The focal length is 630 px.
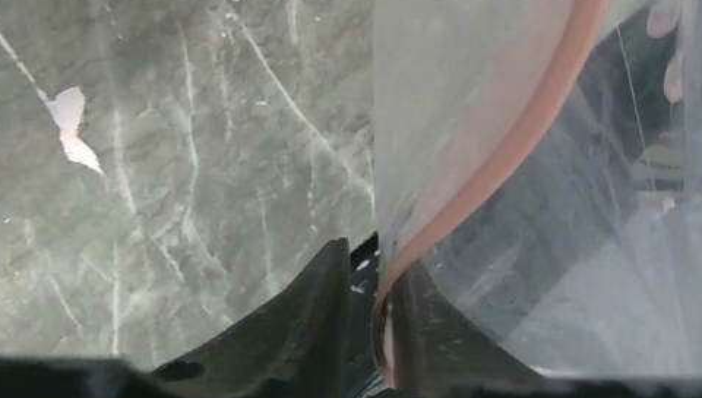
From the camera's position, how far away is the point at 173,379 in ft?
0.243

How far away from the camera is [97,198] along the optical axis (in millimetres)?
248

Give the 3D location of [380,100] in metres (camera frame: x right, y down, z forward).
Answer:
(0.015, -0.049, 0.309)

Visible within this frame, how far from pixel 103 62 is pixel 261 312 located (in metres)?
0.172

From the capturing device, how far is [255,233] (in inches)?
11.32

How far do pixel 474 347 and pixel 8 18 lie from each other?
205mm

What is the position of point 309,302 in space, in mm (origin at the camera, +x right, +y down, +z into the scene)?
(-7, 17, 104)

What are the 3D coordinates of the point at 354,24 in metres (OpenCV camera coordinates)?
(0.002, -0.081, 0.291)

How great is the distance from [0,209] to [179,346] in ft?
0.301

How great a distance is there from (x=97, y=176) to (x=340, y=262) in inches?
5.96

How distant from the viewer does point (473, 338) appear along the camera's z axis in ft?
0.288

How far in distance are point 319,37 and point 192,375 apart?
228 millimetres

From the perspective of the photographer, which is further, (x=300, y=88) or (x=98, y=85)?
(x=300, y=88)

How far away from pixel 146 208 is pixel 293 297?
169 mm

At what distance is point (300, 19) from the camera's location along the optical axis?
27.6cm

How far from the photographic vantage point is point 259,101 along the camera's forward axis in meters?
0.274

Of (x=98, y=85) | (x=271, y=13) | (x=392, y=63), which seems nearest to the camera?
(x=98, y=85)

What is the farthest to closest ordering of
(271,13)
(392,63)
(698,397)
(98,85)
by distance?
1. (392,63)
2. (271,13)
3. (98,85)
4. (698,397)

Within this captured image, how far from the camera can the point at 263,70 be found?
0.894ft

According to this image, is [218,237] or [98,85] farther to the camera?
[218,237]

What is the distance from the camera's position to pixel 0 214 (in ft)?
0.758

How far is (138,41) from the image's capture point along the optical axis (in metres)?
0.242

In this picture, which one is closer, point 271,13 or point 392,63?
point 271,13
